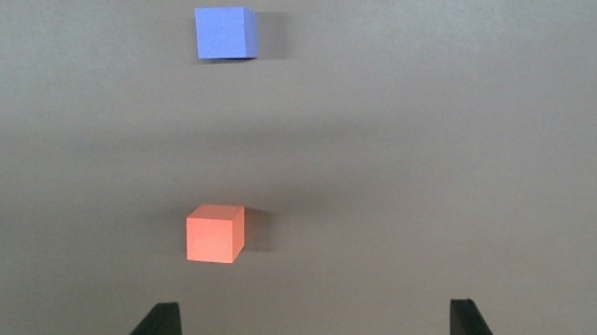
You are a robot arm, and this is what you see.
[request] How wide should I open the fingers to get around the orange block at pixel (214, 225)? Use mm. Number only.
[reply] 74
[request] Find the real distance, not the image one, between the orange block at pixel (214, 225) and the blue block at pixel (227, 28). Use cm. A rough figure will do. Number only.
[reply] 25
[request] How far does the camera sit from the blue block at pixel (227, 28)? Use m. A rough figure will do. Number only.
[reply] 0.55
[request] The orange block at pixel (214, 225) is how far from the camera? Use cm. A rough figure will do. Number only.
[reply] 60
